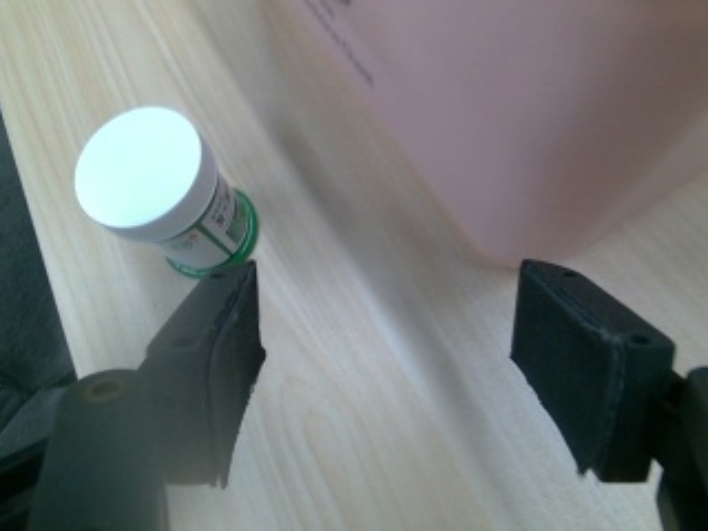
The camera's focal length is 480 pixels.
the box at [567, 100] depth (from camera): 8.7 cm
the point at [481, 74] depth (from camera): 9.9 cm
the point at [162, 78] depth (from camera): 21.9 cm
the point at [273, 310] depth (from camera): 17.7 cm
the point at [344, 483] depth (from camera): 15.5 cm
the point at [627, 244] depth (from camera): 16.8 cm
